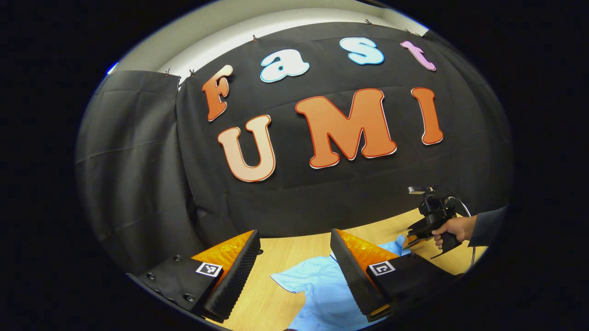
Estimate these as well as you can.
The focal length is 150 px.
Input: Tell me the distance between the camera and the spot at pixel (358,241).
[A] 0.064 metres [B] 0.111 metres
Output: B
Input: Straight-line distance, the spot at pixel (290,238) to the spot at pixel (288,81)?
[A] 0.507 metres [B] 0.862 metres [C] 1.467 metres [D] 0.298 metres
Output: B
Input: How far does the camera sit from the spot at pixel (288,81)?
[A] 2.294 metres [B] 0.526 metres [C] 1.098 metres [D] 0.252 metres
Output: B
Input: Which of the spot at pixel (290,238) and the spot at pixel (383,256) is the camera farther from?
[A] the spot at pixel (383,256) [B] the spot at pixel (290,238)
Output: B
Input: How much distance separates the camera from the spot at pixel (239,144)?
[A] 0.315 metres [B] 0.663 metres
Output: B
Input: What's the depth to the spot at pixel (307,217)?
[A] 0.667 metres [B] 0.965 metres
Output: A
